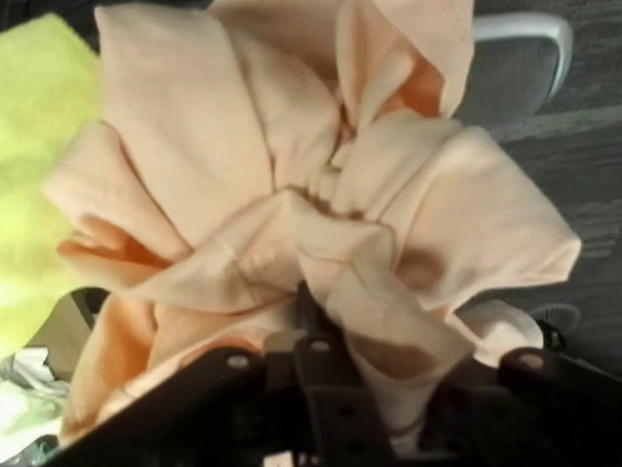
Give me the range from the camera to the point at <167, 398>. Give it in centimeters.
Answer:
10.5 centimetres
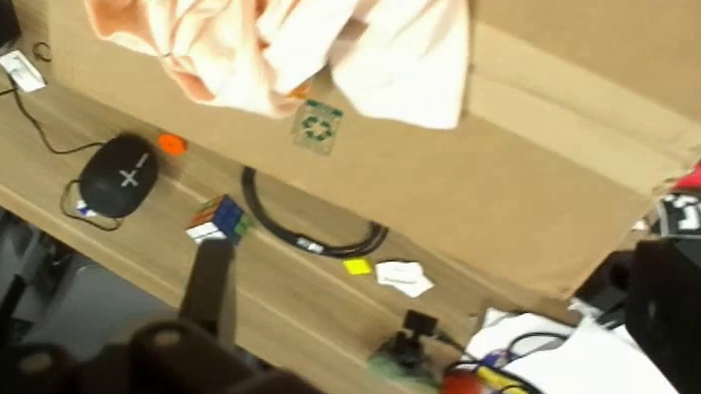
Give me the range from the camera to the point at <545, 34>. Give it in centimeters.
Answer:
44.3 centimetres
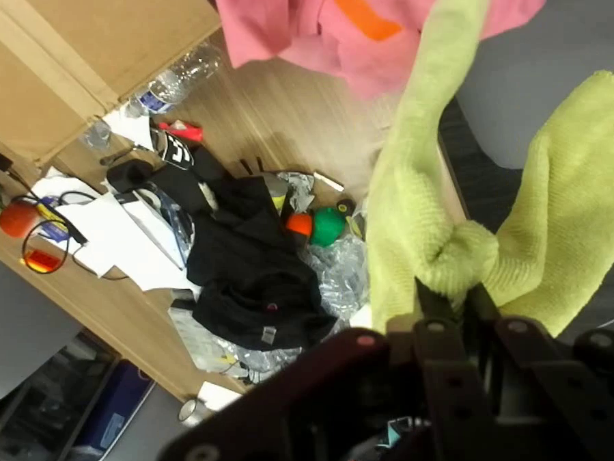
Give me the range from the camera to the point at <146, 457>. Give it in centimeters.
Answer:
181.0 centimetres
